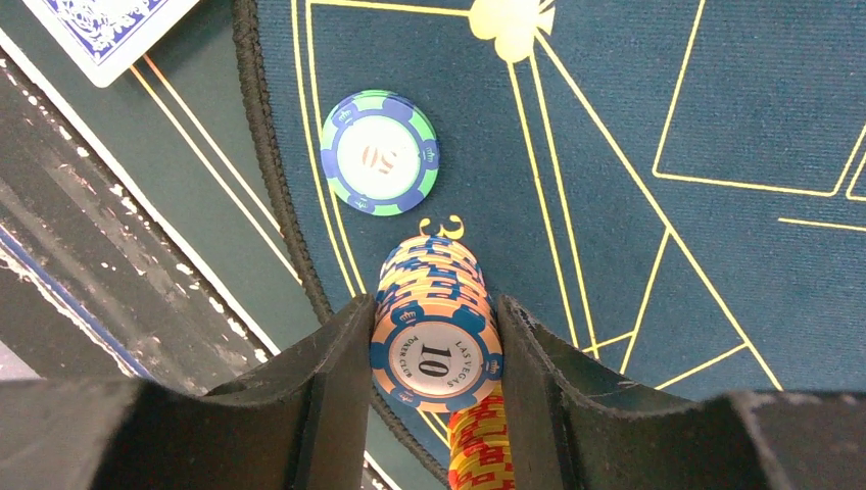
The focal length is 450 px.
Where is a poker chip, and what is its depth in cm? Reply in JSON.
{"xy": [380, 145], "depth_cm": 14.5}
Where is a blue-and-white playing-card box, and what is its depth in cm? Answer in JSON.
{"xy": [106, 31], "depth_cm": 13.7}
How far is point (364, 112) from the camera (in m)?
0.141
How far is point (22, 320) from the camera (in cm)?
20.6
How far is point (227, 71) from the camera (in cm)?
15.3
